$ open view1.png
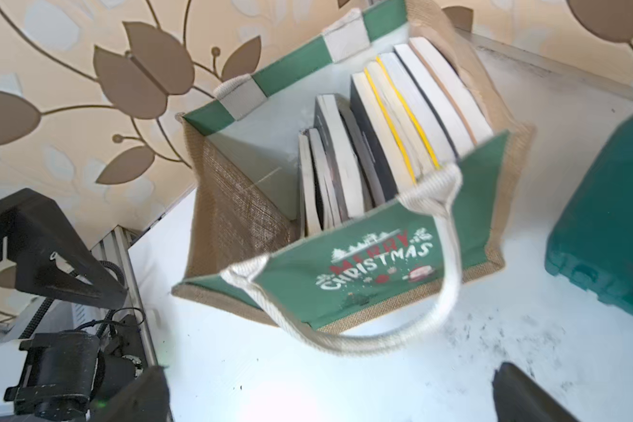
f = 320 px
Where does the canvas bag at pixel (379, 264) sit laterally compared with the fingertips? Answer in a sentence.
The left/right gap between the gripper fingers and the canvas bag at pixel (379, 264) measures 46 millimetres to the right.

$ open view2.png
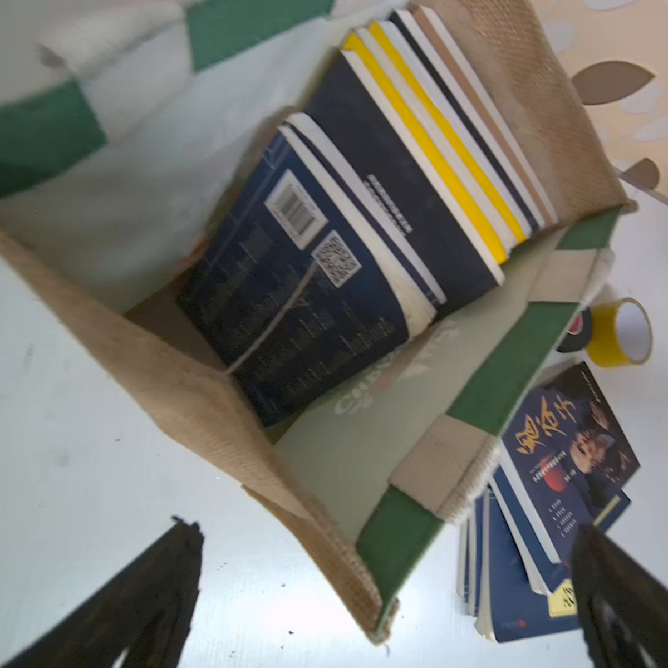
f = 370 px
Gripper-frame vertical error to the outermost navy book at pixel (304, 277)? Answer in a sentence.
In the eye-in-hand camera, the up/down gap between the gripper's aim and the outermost navy book at pixel (304, 277) is 12 millimetres up.

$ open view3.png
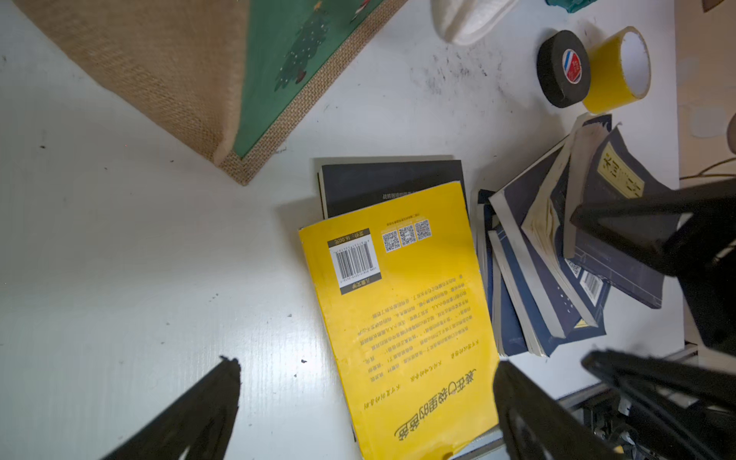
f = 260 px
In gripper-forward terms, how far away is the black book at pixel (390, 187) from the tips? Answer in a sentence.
The black book at pixel (390, 187) lies ahead of the gripper tips, along the gripper axis, by 155 millimetres.

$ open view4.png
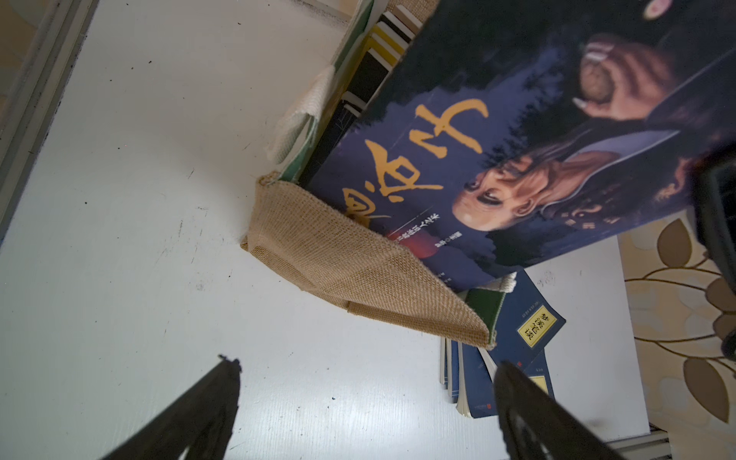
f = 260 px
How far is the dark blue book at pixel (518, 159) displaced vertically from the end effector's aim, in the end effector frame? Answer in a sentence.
The vertical component of the dark blue book at pixel (518, 159)'s offset from the gripper axis, in the wrist image, is 60 millimetres up.

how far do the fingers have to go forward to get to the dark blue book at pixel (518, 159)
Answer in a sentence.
Along the tool axis, the dark blue book at pixel (518, 159) sits beyond the tool tip by 65 millimetres.

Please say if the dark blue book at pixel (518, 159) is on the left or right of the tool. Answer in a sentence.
For alignment with the dark blue book at pixel (518, 159), the direction of travel is right.

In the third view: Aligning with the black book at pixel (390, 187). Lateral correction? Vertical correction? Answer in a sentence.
For a straight-on approach to the black book at pixel (390, 187), shift the end effector 21 millimetres to the right and 17 millimetres up.

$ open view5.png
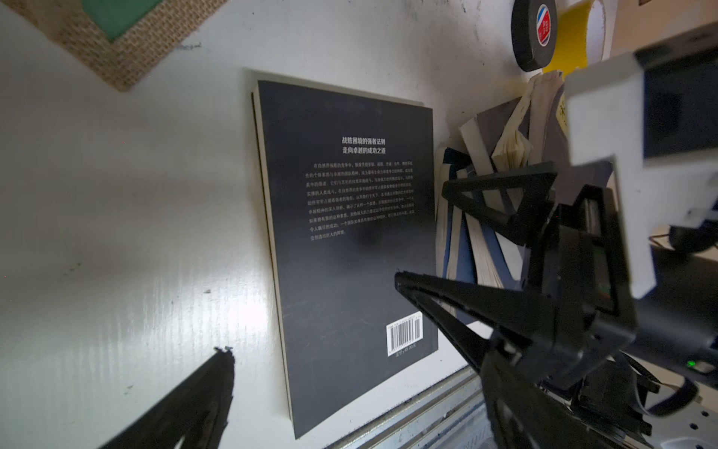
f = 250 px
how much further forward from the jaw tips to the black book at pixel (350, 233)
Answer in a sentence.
The forward distance from the fingertips along the gripper's pointing direction to the black book at pixel (350, 233) is 97 millimetres.

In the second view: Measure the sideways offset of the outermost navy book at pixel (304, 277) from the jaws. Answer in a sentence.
Compared with the fingertips, the outermost navy book at pixel (304, 277) sits off to the side by 50 millimetres to the left.

